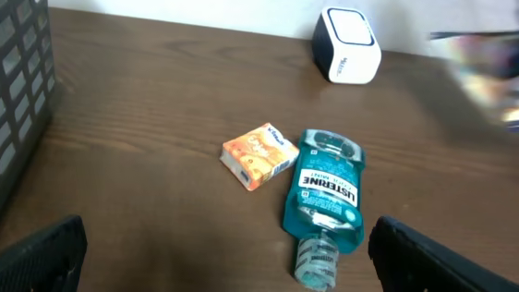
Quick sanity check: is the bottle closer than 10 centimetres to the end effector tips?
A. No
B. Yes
A.
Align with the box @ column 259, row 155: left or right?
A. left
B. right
B.
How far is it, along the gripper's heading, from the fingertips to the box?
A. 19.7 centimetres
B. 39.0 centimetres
A.
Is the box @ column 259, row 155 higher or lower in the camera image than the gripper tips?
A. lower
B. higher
B.
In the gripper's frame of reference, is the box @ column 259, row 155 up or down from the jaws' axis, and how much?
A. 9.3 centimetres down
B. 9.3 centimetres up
A.
